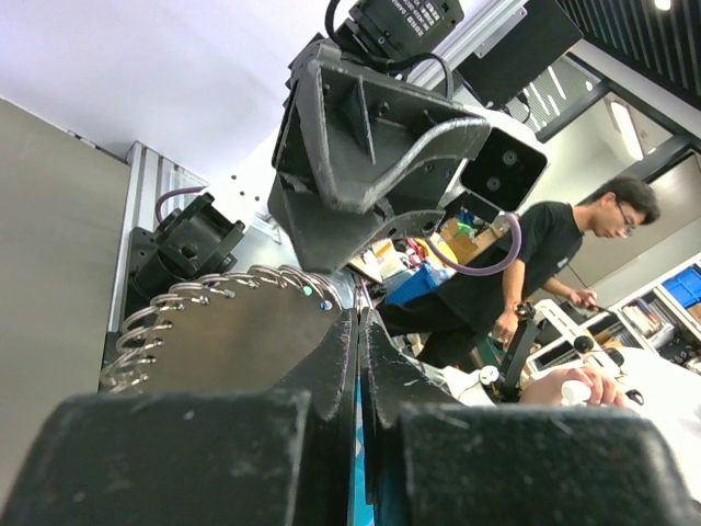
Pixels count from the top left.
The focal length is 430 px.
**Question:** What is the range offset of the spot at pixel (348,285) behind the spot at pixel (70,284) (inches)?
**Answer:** 21.0 in

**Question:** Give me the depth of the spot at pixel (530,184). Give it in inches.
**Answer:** 9.8 in

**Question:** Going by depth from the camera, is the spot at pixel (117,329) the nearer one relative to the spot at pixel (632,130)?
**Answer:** yes

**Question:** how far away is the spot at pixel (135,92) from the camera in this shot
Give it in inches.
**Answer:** 25.8 in

